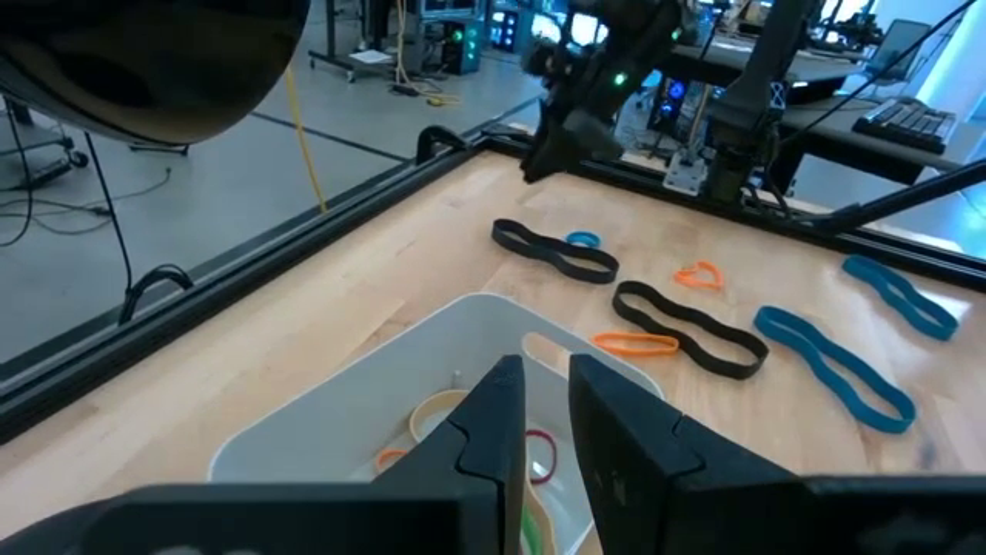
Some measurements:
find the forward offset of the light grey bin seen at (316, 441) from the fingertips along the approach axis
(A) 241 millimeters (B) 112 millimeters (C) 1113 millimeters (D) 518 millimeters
B
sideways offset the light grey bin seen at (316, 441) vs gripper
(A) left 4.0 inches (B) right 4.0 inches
A
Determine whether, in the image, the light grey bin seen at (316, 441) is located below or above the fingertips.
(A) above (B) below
B
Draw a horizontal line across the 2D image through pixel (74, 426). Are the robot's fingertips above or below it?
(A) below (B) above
B
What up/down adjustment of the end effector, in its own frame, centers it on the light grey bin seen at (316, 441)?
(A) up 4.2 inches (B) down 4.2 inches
B
